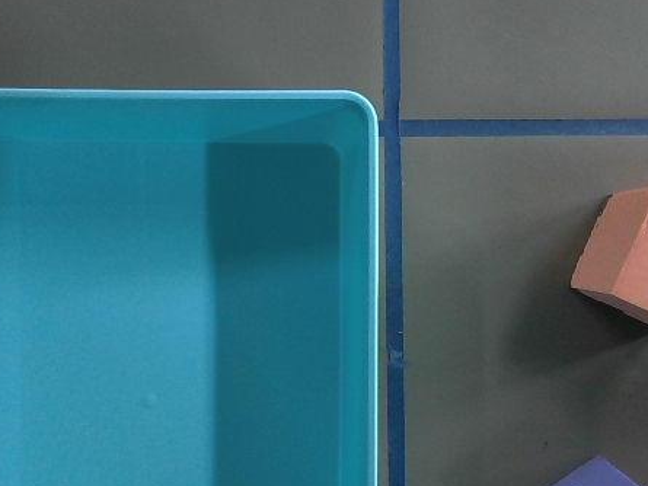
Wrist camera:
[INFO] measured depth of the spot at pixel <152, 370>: 0.397 meters
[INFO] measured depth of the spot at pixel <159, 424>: 0.398 meters
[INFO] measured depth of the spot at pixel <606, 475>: 0.385 meters
